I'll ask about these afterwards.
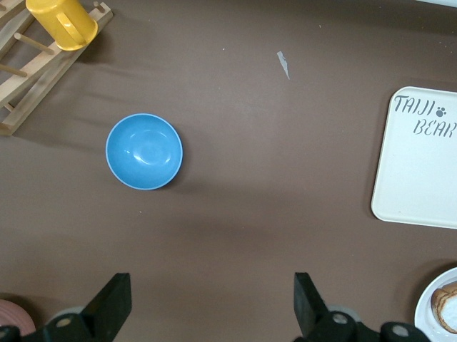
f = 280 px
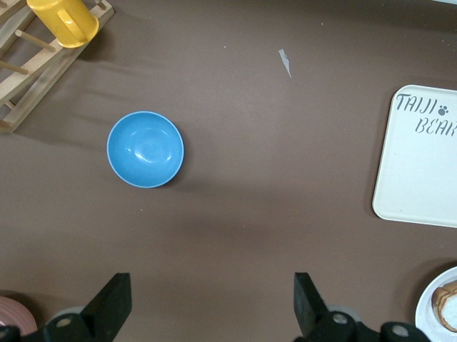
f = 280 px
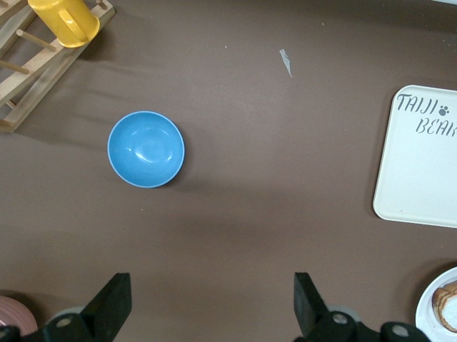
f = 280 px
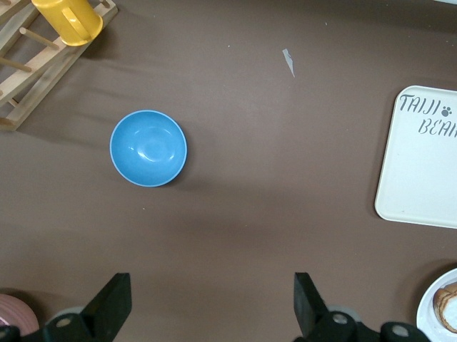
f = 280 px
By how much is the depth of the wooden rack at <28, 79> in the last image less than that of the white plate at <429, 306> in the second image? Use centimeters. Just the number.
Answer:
12.1
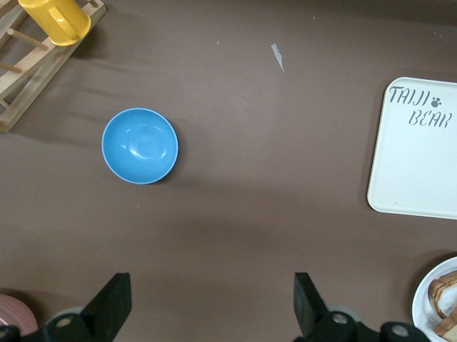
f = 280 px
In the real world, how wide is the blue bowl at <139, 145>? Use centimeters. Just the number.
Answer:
13.6
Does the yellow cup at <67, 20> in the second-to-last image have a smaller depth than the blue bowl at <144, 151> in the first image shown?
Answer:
Yes.
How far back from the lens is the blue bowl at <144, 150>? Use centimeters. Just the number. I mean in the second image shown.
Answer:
52.5
